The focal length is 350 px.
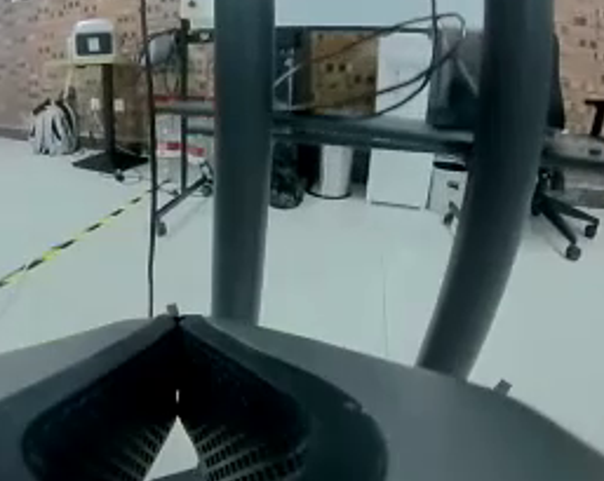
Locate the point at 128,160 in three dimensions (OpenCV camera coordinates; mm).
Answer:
(-1126, -499, 2097)

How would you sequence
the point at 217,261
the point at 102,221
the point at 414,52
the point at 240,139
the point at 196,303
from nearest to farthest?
the point at 240,139 → the point at 217,261 → the point at 196,303 → the point at 102,221 → the point at 414,52

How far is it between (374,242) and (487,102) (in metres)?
1.286

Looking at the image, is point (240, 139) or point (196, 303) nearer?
point (240, 139)

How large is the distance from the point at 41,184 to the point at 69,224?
2.181 feet

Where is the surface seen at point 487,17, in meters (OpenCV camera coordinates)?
(0.143, -0.145, 0.223)

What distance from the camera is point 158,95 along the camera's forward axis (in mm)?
1768

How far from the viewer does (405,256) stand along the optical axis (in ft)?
4.660

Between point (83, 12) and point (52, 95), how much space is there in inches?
30.67

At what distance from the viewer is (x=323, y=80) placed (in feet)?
6.477

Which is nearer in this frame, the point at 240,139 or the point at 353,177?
the point at 240,139

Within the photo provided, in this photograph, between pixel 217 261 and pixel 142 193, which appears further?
pixel 142 193

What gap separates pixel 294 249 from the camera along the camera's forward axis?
1396mm

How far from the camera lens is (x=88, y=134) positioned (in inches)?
92.29

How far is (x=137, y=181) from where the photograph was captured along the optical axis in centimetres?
185.4

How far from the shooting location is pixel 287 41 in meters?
1.584

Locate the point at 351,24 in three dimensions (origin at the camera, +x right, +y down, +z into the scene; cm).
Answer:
(22.3, -76.4, 118.0)

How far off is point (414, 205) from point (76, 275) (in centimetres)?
155.8

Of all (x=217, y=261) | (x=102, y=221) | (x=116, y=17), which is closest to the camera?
(x=217, y=261)

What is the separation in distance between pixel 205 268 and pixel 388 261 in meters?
0.663

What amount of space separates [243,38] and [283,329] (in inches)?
33.47

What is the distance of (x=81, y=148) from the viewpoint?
7.738 ft

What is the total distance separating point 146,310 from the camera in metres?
0.940
